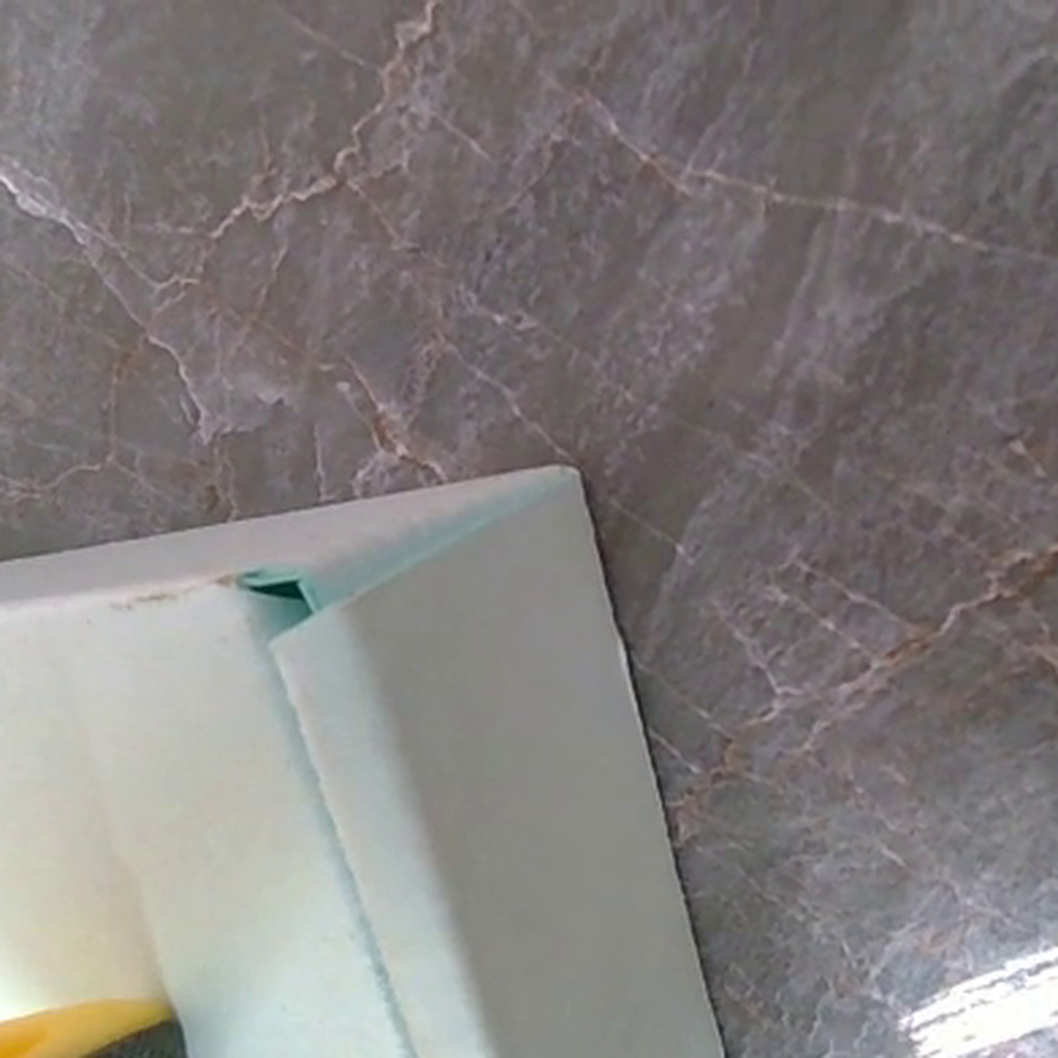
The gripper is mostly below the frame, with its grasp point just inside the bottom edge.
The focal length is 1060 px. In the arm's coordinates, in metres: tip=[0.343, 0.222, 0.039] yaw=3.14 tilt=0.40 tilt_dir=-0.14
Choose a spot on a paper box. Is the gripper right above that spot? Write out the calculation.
Paper box: pixel (465, 899)
Where the gripper would land: (779, 893)
Gap right in the picture ~ -0.014 m
Gap up in the picture ~ 0.020 m
Picture right, in the arm's axes = (cos(yaw), sin(yaw)) = (cos(3.14), sin(3.14)) = (-1.000, 0.002)
Picture up, in the arm's axes = (-sin(yaw), cos(yaw)) = (-0.002, -1.000)
Move = gap right * picture right + gap up * picture up = -0.014 * (-1.000, 0.002) + 0.020 * (-0.002, -1.000) = (0.014, -0.020) m
New position = tip + move = (0.343, 0.222) + (0.014, -0.020) = (0.357, 0.202) m
Length of the move = sqrt(0.014**2 + (-0.020)**2) = 0.024 m
Lined up (within 0.02 m)? 0.024 >= 0.02, so no
